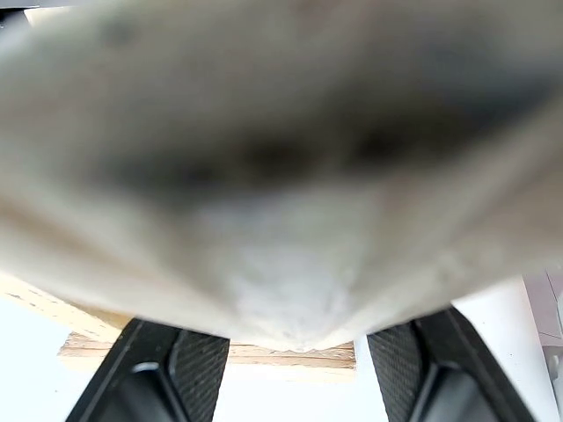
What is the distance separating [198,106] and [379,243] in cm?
7.8

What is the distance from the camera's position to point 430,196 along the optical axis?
9.0 centimetres

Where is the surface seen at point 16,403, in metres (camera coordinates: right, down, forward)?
(-0.215, 0.136, 0.202)

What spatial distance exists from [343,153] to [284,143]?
21 mm

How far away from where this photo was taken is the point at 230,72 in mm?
94

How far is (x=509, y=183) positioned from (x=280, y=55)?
0.088 metres

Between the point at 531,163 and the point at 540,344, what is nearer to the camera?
the point at 531,163

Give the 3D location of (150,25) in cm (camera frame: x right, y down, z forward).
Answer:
(-5.3, -7.7, 10.1)

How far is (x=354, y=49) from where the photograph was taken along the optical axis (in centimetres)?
9.0

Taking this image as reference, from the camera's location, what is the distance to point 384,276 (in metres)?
0.067

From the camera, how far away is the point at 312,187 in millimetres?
94

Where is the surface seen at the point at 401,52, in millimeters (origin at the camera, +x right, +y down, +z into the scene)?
(37, -59, 90)

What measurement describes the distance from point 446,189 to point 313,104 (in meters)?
0.053

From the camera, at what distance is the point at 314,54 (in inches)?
3.59

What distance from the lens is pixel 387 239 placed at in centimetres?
7.8

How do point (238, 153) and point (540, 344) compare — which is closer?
point (238, 153)

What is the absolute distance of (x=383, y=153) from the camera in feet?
0.304

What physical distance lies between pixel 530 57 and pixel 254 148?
0.319 feet

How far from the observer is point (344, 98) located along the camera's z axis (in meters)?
0.091

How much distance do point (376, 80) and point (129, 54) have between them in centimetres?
9.1
